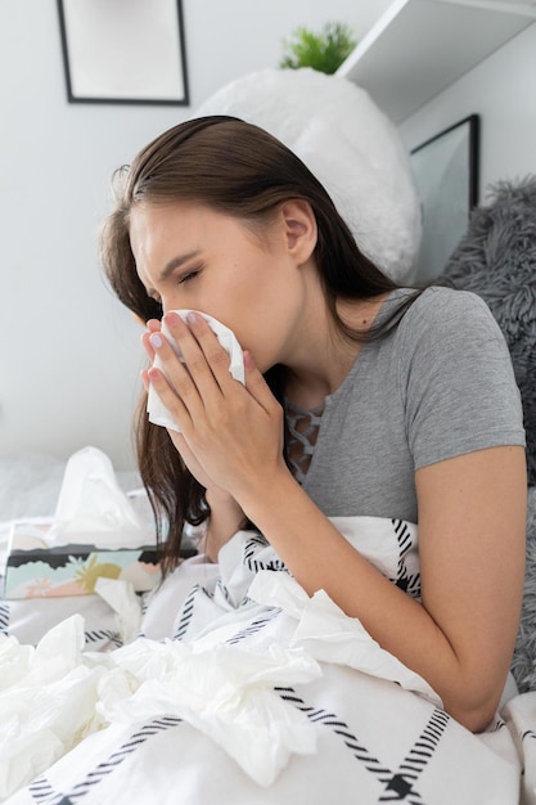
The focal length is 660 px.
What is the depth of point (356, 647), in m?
0.561
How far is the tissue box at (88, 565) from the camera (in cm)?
98.1
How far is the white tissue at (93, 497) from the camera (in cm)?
105.6
